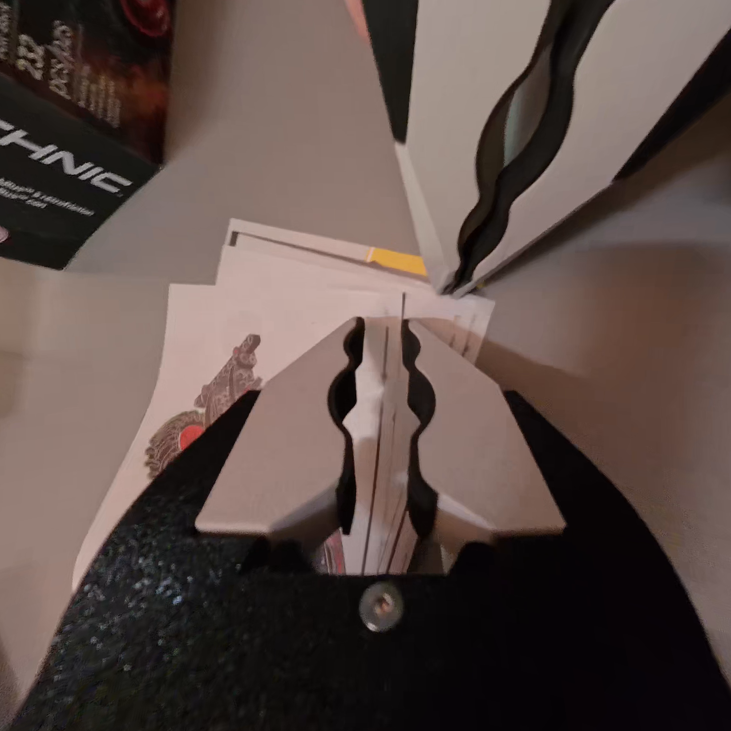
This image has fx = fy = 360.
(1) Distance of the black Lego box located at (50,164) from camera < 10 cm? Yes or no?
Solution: no
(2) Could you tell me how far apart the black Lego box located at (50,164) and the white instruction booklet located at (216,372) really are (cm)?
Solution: about 11.3 cm
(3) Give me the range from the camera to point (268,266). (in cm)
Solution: about 17.4 cm
